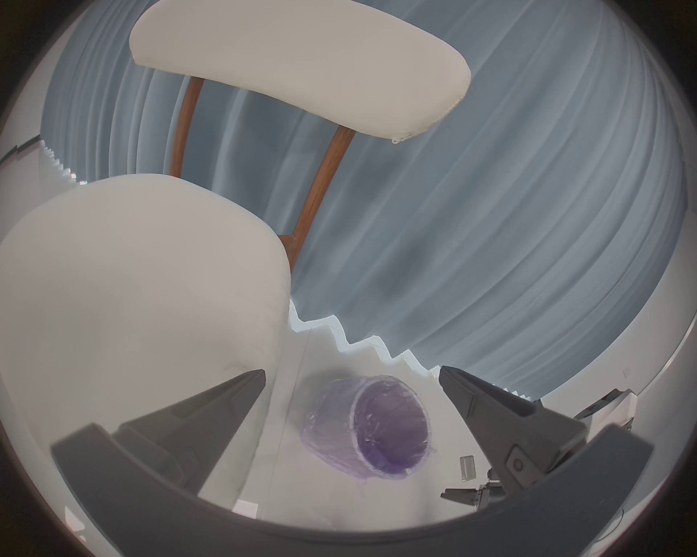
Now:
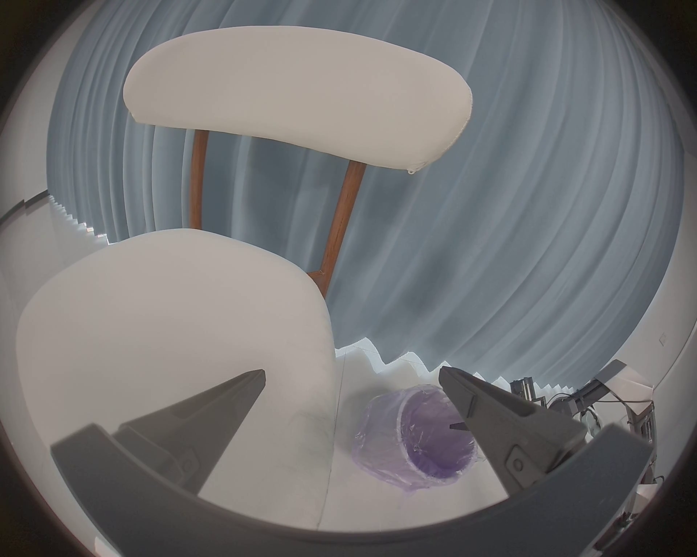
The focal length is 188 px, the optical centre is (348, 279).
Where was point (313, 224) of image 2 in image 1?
[294, 189]
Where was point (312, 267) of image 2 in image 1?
[285, 231]
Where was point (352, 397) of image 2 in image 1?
[311, 372]
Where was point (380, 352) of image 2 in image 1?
[345, 332]
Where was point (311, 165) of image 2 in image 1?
[303, 129]
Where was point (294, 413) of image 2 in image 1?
[229, 363]
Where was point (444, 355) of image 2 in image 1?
[407, 343]
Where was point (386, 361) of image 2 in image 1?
[350, 341]
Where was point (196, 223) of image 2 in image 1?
[175, 172]
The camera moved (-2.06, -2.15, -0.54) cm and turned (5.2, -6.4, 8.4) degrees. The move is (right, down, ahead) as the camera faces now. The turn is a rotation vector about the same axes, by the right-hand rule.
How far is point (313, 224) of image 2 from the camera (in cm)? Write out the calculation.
Match in image 1: (294, 189)
Lens distortion: too large to triangulate
Depth by eye ~ 42.9 cm
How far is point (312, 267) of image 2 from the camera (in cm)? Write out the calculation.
Match in image 1: (285, 231)
Lens distortion: small
With the camera's turn undone = (285, 231) rotated by (-5.2, 6.4, -8.4) degrees = (304, 258)
Parallax in y = 258 - 267 = -9 px, too small to triangulate
Depth by eye ~ 48.7 cm
